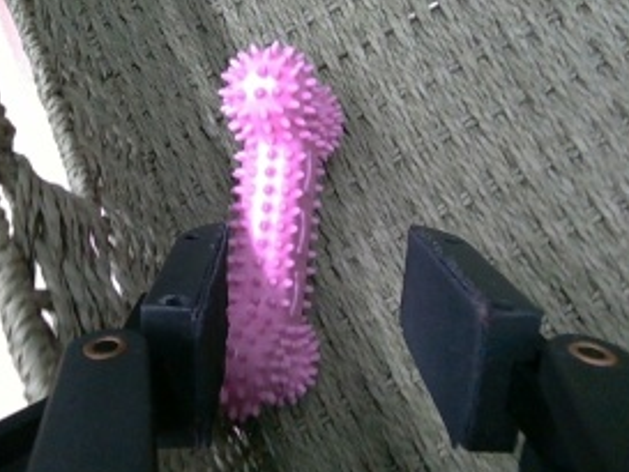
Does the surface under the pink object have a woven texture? Yes, the surface under it is woven.
For this image, determine the depth of the spot at (381, 369). (Unit: inches) No need to be exact. Just the number. 8
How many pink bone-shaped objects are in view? There is one pink bone-shaped object.
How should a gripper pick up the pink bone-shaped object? Close the jaws across its narrow middle section, between the two wider ends, and lift it straight up.
Kindly provide the distance between the spot at (381, 369) and the pink spiky toy located at (275, 226). (Unit: inches) No need to be exact. Just the number. 3
